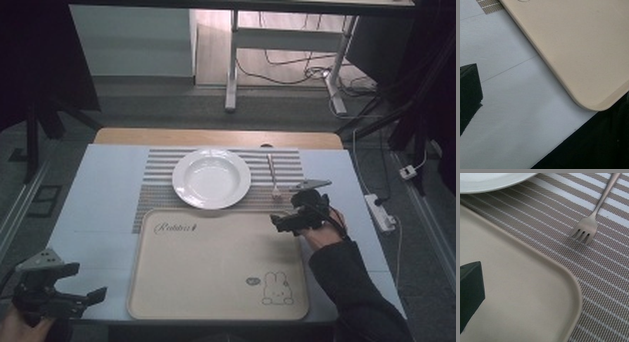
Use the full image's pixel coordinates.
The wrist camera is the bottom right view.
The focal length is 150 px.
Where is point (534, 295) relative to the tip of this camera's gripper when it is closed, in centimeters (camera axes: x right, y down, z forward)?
(-1.8, 2.8, 2.7)

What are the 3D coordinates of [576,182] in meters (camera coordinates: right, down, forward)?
(0.043, -0.102, 0.206)

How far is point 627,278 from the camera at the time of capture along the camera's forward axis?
5.97 inches

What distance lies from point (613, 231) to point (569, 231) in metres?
0.051

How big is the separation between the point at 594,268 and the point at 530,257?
66mm

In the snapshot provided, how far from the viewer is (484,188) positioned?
15.4 centimetres

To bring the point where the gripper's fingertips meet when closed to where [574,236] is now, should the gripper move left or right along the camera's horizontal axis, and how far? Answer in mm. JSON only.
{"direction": "right", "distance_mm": 24}

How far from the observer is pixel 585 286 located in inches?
5.77

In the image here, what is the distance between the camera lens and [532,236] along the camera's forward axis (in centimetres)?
16.8

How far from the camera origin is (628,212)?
0.188 metres

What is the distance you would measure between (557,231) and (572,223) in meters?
0.022

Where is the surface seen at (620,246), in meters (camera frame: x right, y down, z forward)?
(0.083, -0.012, 0.167)

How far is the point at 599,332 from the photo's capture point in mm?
130

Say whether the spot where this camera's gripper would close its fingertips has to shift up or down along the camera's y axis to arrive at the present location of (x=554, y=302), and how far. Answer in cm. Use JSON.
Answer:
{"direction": "down", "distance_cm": 3.4}

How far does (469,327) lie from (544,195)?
0.165 metres

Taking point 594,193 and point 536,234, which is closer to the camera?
point 536,234

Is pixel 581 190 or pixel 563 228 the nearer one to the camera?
pixel 563 228

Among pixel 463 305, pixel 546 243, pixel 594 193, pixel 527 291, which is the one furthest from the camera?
pixel 594 193

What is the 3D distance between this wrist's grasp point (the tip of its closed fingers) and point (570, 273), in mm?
30

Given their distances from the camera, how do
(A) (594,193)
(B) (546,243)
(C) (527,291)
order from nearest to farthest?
(C) (527,291) → (B) (546,243) → (A) (594,193)

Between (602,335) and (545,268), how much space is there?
0.250 feet

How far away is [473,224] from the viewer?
0.169 meters

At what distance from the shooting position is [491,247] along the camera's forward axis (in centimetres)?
15.9

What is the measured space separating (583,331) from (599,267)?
64mm

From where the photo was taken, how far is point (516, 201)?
18.9cm

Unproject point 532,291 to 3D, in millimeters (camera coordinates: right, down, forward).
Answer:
(-11, 31, 141)

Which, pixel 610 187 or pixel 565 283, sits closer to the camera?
pixel 565 283
